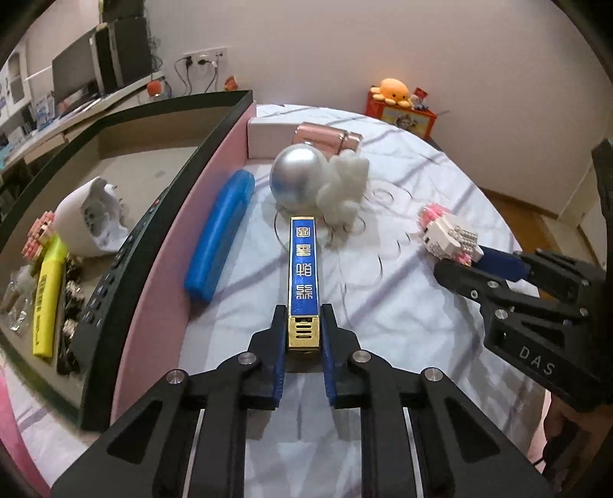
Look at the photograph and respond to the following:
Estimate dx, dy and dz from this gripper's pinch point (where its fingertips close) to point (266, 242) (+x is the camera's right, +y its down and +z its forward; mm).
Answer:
(-20, -41, 12)

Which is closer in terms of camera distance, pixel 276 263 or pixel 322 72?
pixel 276 263

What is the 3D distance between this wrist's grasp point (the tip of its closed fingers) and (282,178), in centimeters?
8.2

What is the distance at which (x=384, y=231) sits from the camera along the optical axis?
0.492 feet

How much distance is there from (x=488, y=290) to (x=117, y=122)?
0.388 metres

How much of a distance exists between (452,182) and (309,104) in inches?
43.70

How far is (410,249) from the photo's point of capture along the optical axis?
14.1 cm

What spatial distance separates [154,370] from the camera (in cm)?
7.5

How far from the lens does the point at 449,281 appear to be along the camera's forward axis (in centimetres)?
11.8

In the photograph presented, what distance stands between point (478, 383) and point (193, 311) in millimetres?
161

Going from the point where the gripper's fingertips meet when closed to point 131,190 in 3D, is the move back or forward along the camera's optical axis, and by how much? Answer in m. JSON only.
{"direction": "forward", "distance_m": 0.038}

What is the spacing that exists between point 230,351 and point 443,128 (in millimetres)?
1527

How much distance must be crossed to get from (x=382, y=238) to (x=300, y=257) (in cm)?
5.9

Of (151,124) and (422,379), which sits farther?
(151,124)

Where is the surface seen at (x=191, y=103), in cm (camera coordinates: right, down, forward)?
(-11.5, -15.7, 19.4)

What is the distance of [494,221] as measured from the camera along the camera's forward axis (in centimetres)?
16.6

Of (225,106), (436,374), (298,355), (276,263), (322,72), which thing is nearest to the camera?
(436,374)

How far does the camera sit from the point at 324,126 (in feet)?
0.543

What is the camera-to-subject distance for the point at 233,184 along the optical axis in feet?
0.478

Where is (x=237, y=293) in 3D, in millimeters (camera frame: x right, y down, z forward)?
(-33, 22, 121)

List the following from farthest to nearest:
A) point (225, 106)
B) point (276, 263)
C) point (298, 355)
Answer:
point (225, 106) > point (276, 263) > point (298, 355)

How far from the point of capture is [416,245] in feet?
0.469

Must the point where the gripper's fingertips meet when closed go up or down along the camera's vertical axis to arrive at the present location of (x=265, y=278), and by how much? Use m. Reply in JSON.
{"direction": "up", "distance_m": 0.020}

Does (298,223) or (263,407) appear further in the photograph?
(298,223)

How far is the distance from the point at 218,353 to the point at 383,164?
0.666 feet

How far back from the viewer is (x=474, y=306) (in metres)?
0.115

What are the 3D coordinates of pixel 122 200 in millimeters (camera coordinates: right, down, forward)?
(-157, -46, 161)
